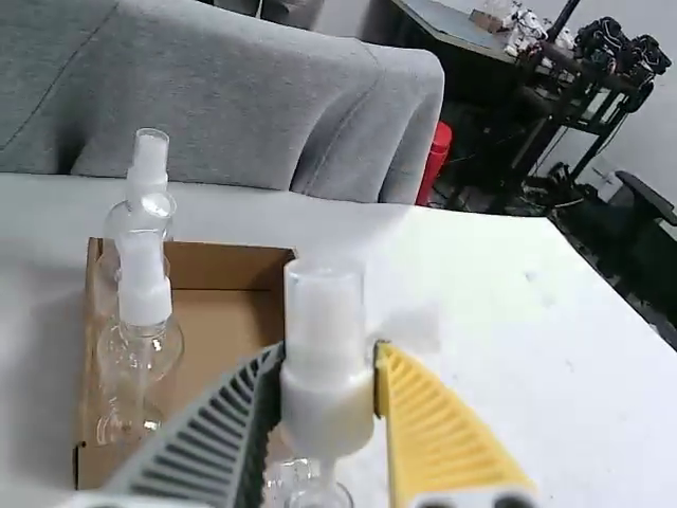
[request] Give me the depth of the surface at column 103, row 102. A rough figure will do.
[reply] 0.37 m
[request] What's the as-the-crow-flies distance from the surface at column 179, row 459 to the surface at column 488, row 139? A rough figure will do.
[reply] 1.61 m
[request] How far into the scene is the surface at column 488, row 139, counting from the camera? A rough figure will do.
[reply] 1.55 m
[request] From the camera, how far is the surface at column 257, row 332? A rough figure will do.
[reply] 0.35 m
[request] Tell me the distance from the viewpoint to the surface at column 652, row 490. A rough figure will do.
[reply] 0.38 m
